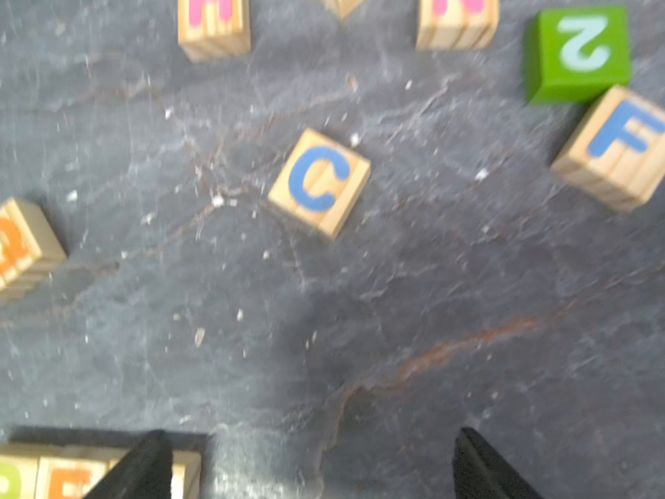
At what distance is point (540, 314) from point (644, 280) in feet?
0.127

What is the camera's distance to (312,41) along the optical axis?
0.170 m

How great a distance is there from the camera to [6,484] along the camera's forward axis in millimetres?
136

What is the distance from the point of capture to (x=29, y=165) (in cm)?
17.4

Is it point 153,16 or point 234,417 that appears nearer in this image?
point 234,417

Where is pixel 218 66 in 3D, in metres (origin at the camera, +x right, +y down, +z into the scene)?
(-0.055, -0.081, 0.173)

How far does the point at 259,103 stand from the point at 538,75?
0.378ft

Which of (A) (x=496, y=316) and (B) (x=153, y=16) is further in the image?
(B) (x=153, y=16)

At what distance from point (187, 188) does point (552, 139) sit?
0.156 m

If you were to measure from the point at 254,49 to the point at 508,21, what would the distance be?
0.113 metres

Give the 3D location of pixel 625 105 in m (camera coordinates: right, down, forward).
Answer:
(0.105, -0.048, 0.139)

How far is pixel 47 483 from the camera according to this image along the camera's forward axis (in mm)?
135

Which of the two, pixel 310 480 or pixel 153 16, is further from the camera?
pixel 153 16

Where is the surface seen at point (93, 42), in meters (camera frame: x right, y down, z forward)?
(-0.122, -0.099, 0.181)

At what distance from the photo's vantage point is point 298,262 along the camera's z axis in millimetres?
155

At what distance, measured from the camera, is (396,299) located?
150 mm

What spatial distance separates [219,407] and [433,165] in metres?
0.128

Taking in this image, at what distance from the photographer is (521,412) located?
140mm

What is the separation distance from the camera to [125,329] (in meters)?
0.157

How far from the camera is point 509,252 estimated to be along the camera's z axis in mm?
149

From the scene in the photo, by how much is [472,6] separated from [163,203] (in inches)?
5.97
